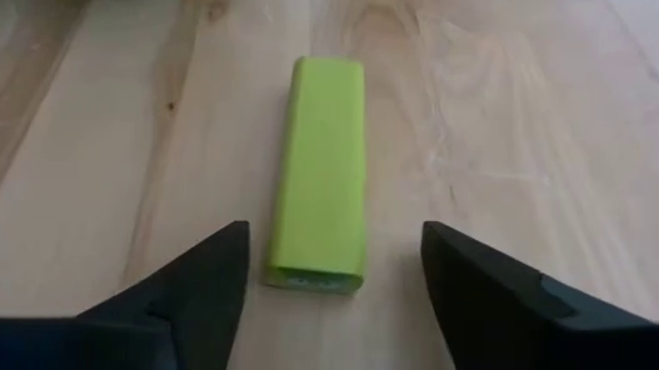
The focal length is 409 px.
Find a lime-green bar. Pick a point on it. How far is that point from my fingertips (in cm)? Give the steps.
Where the fingertips would meet: pixel (336, 237), depth ≈ 10.9 cm
Lime-green bar: pixel (320, 172), depth ≈ 11.2 cm
Forward = object depth - fingertip depth = 11.2 - 10.9 = 0.3 cm
Right of the fingertips ≈ -0.4 cm
Down from the fingertips ≈ -1.7 cm
Distance = sqrt(forward^2 + right^2 + down^2) = sqrt(0.3^2 + (-0.4)^2 + (-1.7)^2) = 1.8 cm
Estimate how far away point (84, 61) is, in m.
0.15
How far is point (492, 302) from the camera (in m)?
0.07
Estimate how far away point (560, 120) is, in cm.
14.5
